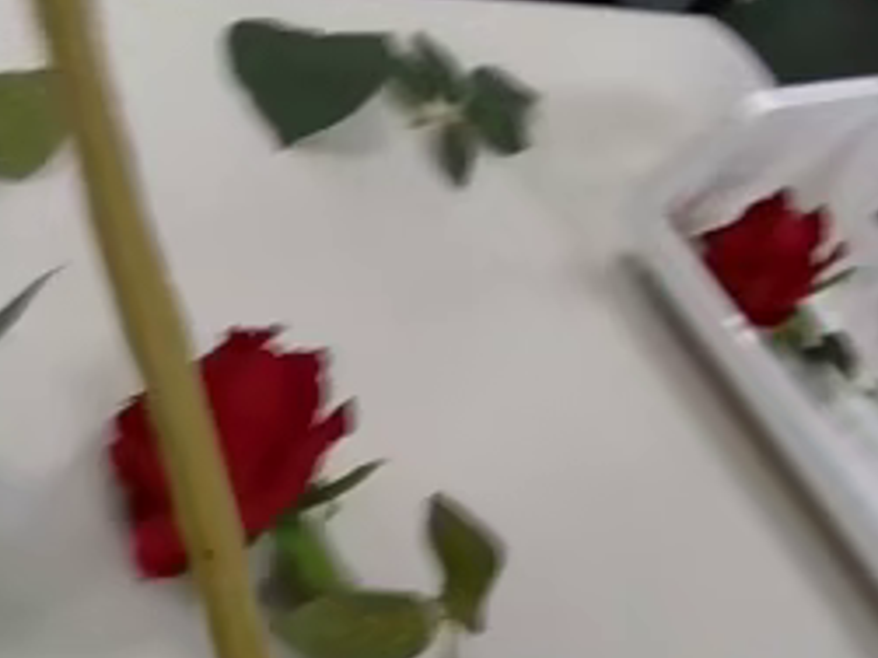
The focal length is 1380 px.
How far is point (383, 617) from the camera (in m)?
0.479
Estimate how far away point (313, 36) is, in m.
0.710
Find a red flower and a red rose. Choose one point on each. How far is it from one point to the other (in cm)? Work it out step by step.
Red flower: pixel (778, 257), depth: about 81.0 cm
Red rose: pixel (271, 418), depth: about 45.7 cm
Gap in the image plane: about 29.8 cm
Depth gap = 81.0 - 45.7 = 35.3 cm
Straight-line distance = sqrt(gap in the image plane^2 + depth gap^2) = sqrt(29.8^2 + 35.3^2) = 46.2 cm
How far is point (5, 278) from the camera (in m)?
0.514
